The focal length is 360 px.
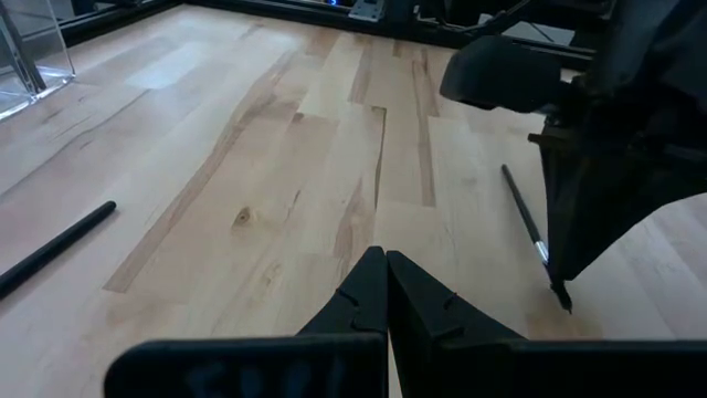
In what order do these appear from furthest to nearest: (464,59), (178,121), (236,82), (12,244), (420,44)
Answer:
(420,44), (236,82), (178,121), (12,244), (464,59)

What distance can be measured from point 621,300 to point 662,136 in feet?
0.36

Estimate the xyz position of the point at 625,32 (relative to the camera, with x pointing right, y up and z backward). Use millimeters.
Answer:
(119, 75, -157)

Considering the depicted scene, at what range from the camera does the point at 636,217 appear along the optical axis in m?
0.18

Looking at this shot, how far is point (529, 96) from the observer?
0.15m

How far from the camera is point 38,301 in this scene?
0.546 feet

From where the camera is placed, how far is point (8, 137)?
0.842 feet

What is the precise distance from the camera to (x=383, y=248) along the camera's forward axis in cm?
22.3

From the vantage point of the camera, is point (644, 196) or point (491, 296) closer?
point (644, 196)

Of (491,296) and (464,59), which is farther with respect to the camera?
(491,296)

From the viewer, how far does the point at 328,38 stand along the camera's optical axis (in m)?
0.55

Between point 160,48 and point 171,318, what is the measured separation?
38.8 cm

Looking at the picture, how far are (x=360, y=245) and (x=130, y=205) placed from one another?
146 mm

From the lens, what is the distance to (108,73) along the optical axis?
359mm

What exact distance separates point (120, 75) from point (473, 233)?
37.0 cm

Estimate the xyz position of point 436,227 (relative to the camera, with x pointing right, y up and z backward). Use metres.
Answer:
(0.055, -0.017, -0.245)

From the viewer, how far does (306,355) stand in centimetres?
3.6

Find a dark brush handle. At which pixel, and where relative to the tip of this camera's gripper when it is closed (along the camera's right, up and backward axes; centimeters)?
(55, 249), offset (-16.8, -0.6, -7.6)
